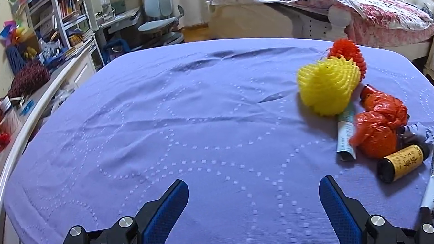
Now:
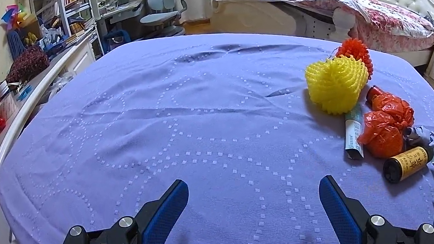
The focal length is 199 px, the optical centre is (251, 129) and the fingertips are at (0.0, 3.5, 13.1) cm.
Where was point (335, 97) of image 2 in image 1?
[326, 99]
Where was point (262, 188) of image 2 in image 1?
[254, 194]
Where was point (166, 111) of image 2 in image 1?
[162, 122]
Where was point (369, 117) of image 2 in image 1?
[360, 118]
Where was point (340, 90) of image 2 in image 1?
[330, 93]
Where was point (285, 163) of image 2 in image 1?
[276, 168]
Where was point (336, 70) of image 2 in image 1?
[325, 72]
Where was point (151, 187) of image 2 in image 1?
[150, 196]
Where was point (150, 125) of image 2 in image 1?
[148, 137]
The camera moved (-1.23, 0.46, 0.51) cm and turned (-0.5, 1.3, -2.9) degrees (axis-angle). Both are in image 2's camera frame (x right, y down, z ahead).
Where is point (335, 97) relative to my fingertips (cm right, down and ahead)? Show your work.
Match in image 1: (326, 99)
Lens distortion: too large to triangulate
Depth ≈ 18.6 cm
Right of the camera ≈ 8.4 cm
Down from the camera ≈ -3.2 cm
Offset = (right, down, depth) − fingertips = (8.4, -3.2, 18.6) − (0.0, 3.5, 13.1) = (8.4, -6.7, 5.5) cm
Is that point where the fingertips would close? no
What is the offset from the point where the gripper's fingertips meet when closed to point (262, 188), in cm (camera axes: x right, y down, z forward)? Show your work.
Match in image 1: (254, 194)
Lens distortion: small
With the camera's turn undone = (254, 194) rotated by (0.5, -1.3, 2.9) degrees = (246, 192)
Shift in x = 246 − 262 = -16 px
Pixels from centre = 246 − 251 = -5 px
Depth = (focal length × move right − pixels from centre × move ahead) / shift = (199 × (-1.23) − (-5) × 0.51) / (-16) = (-244.77 − (-2.55)) / (-16) = -242.22 / (-16) = 15.1 cm
Right of the camera ≈ 0.8 cm
Down from the camera ≈ 4.7 cm
Offset = (right, down, depth) − fingertips = (0.8, 4.7, 15.1) − (0.0, 3.5, 13.1) = (0.8, 1.2, 2.0) cm
Is that point where the fingertips would close? no
